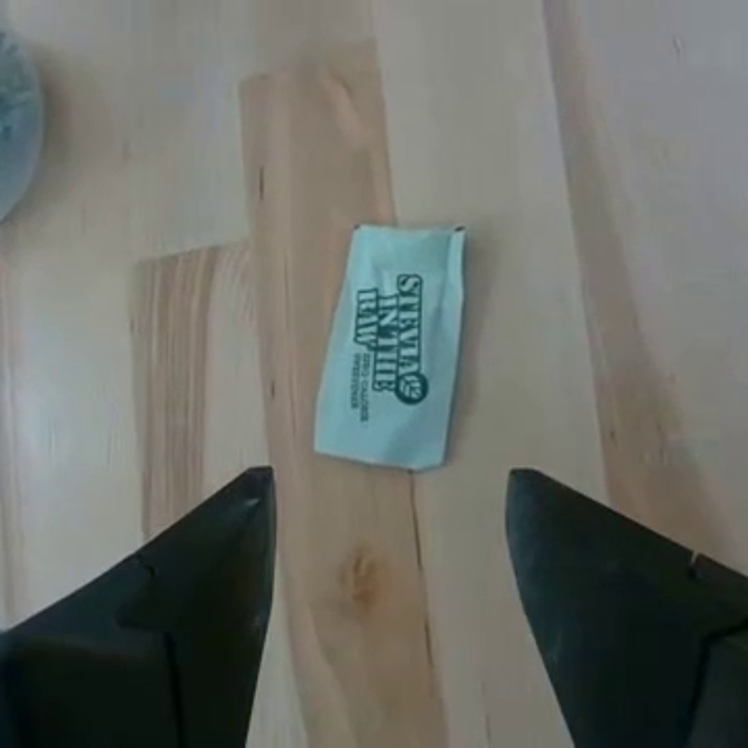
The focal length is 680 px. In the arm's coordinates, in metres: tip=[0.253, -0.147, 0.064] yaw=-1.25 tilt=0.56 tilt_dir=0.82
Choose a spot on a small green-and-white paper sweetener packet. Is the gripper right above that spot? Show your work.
Small green-and-white paper sweetener packet: pixel (393, 352)
Where the gripper would land: (447, 489)
Gap right in the image ~ -0.012 m
Gap up in the image ~ 0.034 m
Image right, in the arm's axes = (cos(yaw), sin(yaw)) = (cos(-1.25), sin(-1.25)) = (0.315, -0.949)
Image up, in the arm's axes = (-sin(yaw), cos(yaw)) = (0.949, 0.315)
Move = gap right * image right + gap up * image up = -0.012 * (0.315, -0.949) + 0.034 * (0.949, 0.315) = (0.028, 0.022) m
Goal = tip + move = (0.253, -0.147) + (0.028, 0.022) = (0.281, -0.125) m
Distance to move = sqrt(0.028**2 + 0.022**2) = 0.036 m
Lined up (within 0.02 m)? 0.036 >= 0.02, so no
